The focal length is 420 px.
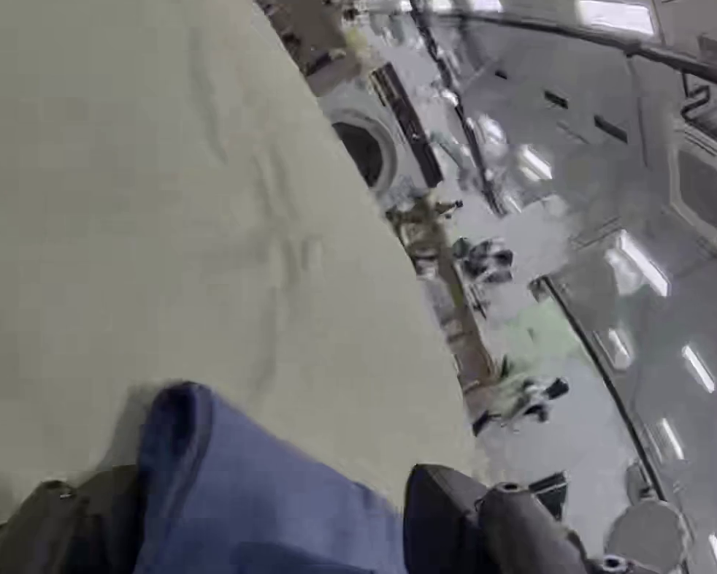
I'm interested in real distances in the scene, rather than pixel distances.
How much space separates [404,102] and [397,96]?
0.130 feet

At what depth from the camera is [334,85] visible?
149.3 cm

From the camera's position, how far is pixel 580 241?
716.4 centimetres

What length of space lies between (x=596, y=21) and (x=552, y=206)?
4077mm

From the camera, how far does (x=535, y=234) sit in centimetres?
707.7

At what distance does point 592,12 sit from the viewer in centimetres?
338.7

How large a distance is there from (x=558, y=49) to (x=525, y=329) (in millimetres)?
6014

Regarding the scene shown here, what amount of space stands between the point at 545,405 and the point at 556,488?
2.215 m

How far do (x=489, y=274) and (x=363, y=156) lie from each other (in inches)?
142.34

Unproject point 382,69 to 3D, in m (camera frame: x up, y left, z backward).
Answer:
(0.829, -0.121, -1.464)

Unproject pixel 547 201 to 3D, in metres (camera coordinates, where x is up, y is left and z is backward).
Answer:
(1.548, -3.586, -7.285)

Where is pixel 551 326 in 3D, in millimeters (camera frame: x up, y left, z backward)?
(-550, -2806, -5667)

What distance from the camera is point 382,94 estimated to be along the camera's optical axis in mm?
1515

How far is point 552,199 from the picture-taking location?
23.881ft

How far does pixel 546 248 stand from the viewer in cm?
719.9

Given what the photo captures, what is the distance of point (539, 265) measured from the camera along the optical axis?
7367 millimetres

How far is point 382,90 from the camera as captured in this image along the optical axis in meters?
1.509
